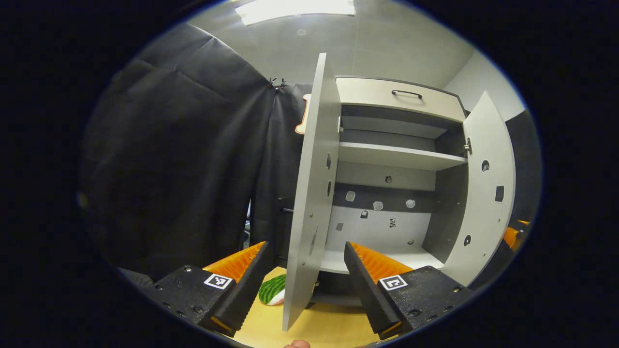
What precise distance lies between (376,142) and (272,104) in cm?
60.8

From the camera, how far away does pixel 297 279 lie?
0.559ft

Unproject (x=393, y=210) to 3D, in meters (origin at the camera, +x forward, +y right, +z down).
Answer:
(0.599, 0.376, 0.171)

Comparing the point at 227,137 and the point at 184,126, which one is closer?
the point at 184,126

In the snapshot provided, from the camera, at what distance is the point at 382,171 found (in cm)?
63.1

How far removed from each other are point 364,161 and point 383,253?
0.465 m

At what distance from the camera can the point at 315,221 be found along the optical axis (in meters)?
0.223

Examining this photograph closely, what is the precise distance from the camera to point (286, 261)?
757 mm

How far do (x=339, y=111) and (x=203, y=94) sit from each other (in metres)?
0.474

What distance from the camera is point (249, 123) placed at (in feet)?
2.051

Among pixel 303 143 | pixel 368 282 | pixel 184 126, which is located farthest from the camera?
pixel 184 126

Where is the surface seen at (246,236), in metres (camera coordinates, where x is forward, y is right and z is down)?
(0.725, -0.332, 0.366)

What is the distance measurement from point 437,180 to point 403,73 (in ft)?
4.918

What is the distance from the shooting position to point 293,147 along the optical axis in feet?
2.468

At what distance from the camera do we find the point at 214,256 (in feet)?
1.509

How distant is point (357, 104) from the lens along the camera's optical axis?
1.335 feet

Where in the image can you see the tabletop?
(324, 331)

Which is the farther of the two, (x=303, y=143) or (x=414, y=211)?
(x=414, y=211)
